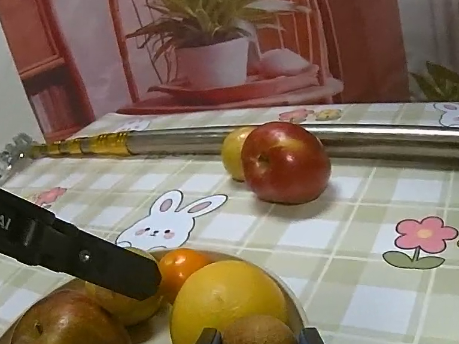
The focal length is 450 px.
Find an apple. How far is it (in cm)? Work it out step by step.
Position in the image: (285, 161)
Edges: (242, 163), (330, 163)
Size in pixels = 330 - 242 = 88 px
Real size ≈ 6.8 cm
Distance = focal length * real size / size in pixels = 450 * 6.8 / 88 = 34.8 cm
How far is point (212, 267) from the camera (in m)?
0.218
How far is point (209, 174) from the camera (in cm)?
44.5
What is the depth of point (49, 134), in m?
1.033
